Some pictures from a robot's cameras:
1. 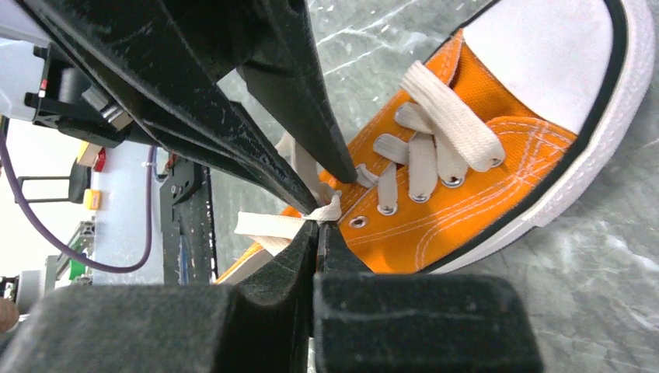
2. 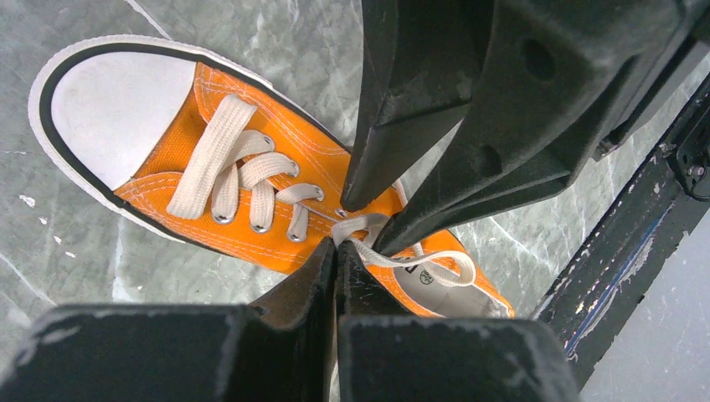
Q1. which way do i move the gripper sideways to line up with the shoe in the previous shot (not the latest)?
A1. right

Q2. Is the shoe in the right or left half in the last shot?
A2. left

